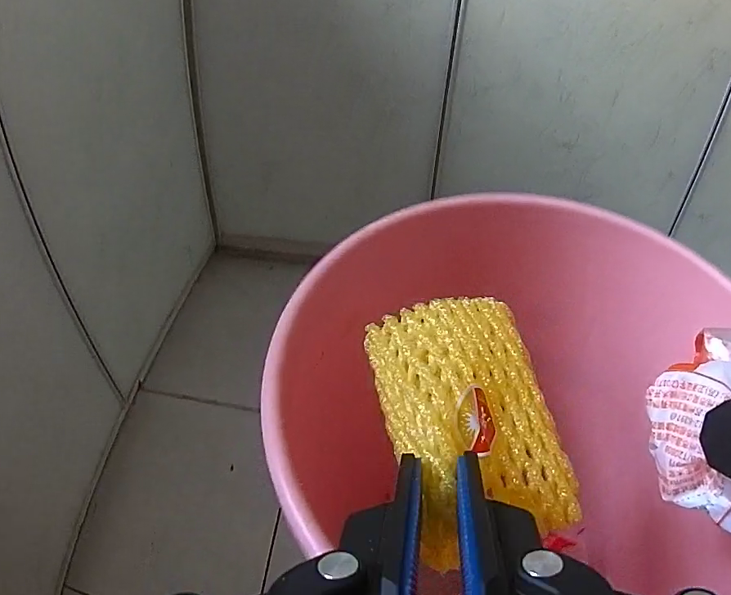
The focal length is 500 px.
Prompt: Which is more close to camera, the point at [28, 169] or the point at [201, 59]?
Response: The point at [28, 169].

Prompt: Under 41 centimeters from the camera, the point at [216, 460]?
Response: No.

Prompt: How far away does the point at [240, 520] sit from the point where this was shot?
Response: 57.7 centimeters.

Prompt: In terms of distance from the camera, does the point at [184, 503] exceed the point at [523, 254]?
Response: Yes.

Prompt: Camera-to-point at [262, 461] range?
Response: 63.6 centimeters.

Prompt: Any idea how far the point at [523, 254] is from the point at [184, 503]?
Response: 54.7 centimeters.

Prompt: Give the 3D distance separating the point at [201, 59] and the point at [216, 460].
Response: 56.4 centimeters.

